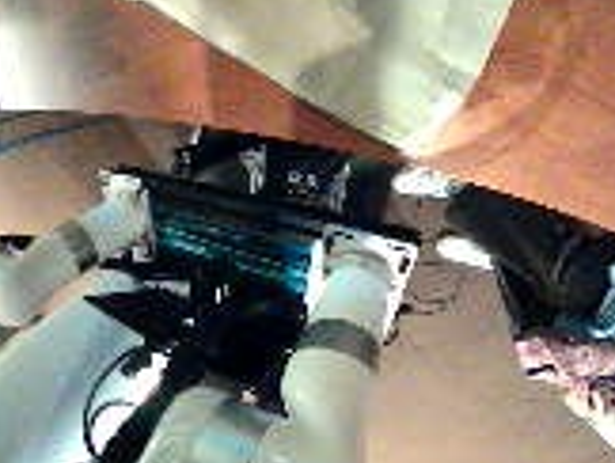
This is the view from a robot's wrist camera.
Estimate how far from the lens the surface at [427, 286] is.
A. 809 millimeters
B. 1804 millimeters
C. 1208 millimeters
C

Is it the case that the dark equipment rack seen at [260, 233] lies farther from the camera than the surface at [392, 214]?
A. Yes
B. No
B

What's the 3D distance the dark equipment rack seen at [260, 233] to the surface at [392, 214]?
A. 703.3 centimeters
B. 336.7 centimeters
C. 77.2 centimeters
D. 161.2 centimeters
C

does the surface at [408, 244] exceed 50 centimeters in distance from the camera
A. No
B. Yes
A

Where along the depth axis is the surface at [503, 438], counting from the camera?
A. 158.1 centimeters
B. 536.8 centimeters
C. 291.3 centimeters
A

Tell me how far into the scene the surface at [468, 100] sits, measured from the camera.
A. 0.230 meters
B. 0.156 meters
A

